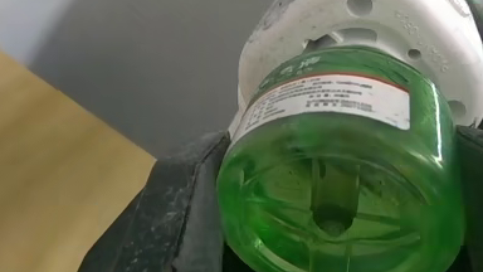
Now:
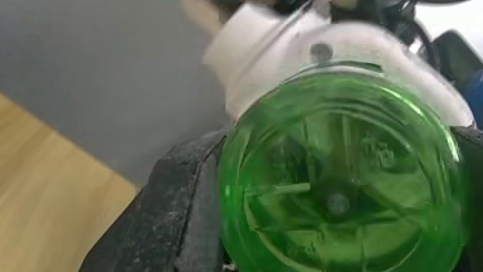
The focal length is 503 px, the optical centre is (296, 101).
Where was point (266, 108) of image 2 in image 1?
moved
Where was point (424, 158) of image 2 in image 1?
moved
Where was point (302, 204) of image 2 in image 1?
moved
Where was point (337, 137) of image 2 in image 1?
moved
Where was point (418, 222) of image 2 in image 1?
moved
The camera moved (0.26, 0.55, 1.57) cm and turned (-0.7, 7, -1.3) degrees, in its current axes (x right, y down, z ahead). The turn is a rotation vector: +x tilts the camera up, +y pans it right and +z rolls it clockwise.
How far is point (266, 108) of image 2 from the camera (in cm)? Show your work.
In image 1: it moved, so can't triangulate
Depth by eye: about 9.3 cm
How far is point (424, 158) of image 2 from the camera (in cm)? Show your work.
In image 1: it moved, so can't triangulate
Depth by eye: about 9.0 cm
